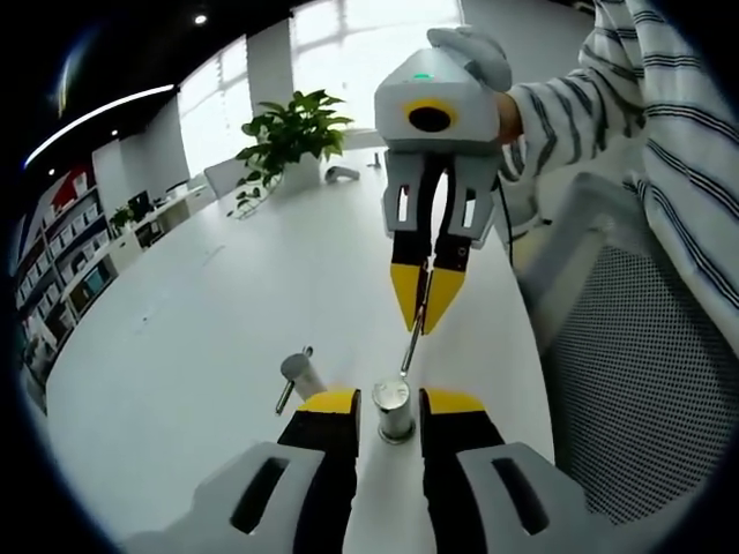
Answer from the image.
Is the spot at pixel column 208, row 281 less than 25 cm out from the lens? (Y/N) N
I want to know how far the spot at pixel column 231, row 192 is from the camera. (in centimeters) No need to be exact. 108
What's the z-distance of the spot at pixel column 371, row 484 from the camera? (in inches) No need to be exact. 5
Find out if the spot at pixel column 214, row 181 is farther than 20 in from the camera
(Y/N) Y
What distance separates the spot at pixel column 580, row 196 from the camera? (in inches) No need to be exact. 7
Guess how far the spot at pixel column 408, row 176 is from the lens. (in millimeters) 156
